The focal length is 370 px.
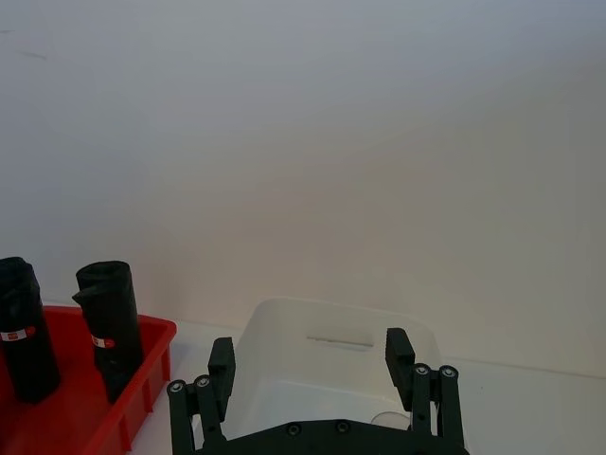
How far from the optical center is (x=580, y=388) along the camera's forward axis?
48.7 centimetres

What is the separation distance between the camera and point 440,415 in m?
0.131

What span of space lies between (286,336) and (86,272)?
0.223m

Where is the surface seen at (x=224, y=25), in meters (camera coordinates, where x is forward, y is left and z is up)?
(0.400, 0.083, 0.219)

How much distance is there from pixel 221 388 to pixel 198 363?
371 millimetres

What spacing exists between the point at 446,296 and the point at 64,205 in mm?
534

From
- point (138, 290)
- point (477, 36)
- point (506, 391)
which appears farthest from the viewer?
point (138, 290)

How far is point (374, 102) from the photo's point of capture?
1.347ft

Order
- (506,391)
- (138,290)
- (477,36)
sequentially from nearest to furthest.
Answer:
(477,36) < (506,391) < (138,290)

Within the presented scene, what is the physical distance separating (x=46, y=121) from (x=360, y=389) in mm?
513

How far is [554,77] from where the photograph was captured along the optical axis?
0.378 metres

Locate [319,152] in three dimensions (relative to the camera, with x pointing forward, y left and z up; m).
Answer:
(0.440, -0.021, 0.089)

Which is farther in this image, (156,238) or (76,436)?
(156,238)

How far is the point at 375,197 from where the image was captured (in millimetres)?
452

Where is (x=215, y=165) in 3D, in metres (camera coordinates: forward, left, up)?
(0.463, 0.107, 0.078)

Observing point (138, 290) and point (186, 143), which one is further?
point (138, 290)

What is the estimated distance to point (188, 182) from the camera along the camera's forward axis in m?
0.476

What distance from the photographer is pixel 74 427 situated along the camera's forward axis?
38.2 centimetres

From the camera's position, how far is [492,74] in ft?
1.261

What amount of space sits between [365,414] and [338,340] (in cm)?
8.5

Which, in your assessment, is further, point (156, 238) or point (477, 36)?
point (156, 238)

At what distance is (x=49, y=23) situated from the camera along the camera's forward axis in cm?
42.3

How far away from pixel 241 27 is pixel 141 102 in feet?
0.494
